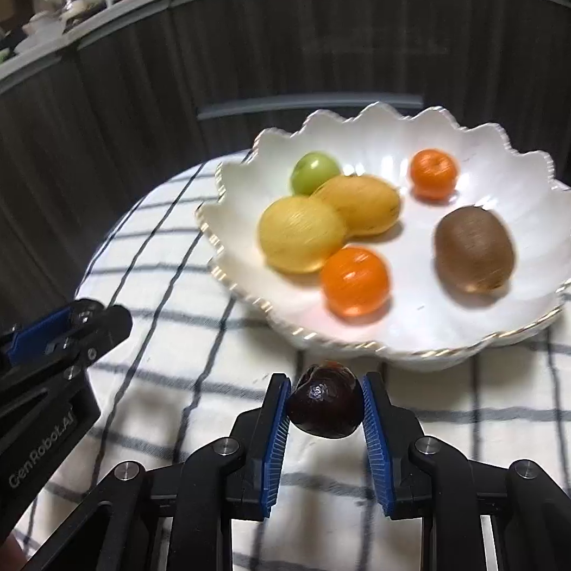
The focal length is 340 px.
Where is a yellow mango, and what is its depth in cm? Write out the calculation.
Position in the image: (363, 205)
Endpoints: (339, 175), (387, 230)
Span in the image = sqrt((387 - 339)^2 + (230 - 175)^2) = 73 px
Physical span: about 5.7 cm
Depth = focal length * physical span / span in the image = 340 * 5.7 / 73 = 26.5 cm
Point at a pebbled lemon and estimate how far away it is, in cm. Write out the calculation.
Position in the image: (302, 233)
Endpoints: (267, 264), (326, 204)
Span in the image = sqrt((326 - 267)^2 + (264 - 204)^2) = 84 px
Physical span: about 5.9 cm
Depth = focal length * physical span / span in the image = 340 * 5.9 / 84 = 23.9 cm
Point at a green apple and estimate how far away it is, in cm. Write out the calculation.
Position in the image: (314, 170)
Endpoints: (290, 187), (332, 157)
Span in the image = sqrt((332 - 290)^2 + (187 - 157)^2) = 52 px
Physical span: about 4.5 cm
Depth = focal length * physical span / span in the image = 340 * 4.5 / 52 = 29.4 cm
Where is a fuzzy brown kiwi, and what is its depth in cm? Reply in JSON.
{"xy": [475, 248], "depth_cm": 19.7}
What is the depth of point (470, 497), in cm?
5.6
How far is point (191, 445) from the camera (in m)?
0.179
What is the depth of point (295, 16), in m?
0.555
